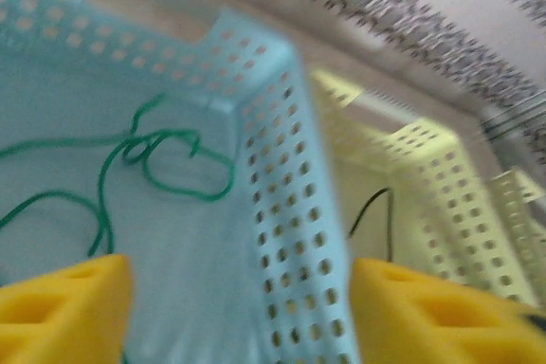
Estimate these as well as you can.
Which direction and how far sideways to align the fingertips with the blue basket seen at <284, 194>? 1 inch to the right
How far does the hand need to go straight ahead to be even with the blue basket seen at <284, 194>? 5 inches
